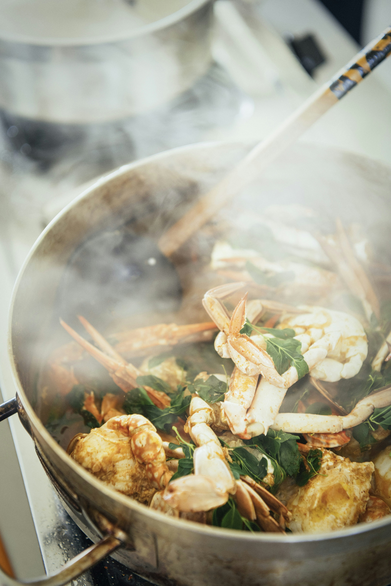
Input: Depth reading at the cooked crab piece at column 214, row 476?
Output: I'd estimate 0.409 meters.
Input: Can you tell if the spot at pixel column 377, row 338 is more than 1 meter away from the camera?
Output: No
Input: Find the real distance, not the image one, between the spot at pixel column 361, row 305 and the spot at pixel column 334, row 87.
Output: That's roughly 0.200 meters.
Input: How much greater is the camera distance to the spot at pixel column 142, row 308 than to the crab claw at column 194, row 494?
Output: The spot at pixel column 142, row 308 is farther by 0.218 meters.
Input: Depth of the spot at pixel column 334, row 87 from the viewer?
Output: The depth is 0.539 meters.
